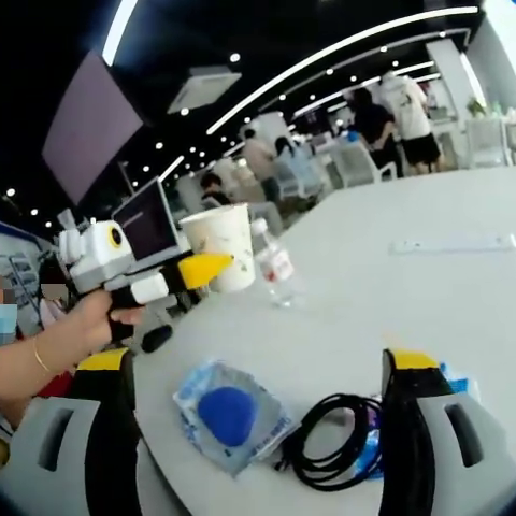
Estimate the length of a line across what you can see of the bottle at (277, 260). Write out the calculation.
Real size ≈ 5.4 cm
Endpoints: (260, 268), (288, 256)
Size in the image = √((288 − 260)² + (268 − 256)²) = 30 px
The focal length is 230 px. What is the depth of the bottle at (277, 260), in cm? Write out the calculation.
Depth = focal length × real size / size in the image = 230 × 5.4 / 30 = 41.4 cm
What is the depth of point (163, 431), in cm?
25.0
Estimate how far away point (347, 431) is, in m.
0.170
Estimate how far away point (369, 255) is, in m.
0.456
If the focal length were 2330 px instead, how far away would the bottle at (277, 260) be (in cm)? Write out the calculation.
Depth = focal length × real size / size in the image = 2330 × 5.4 / 30 = 419.4 cm
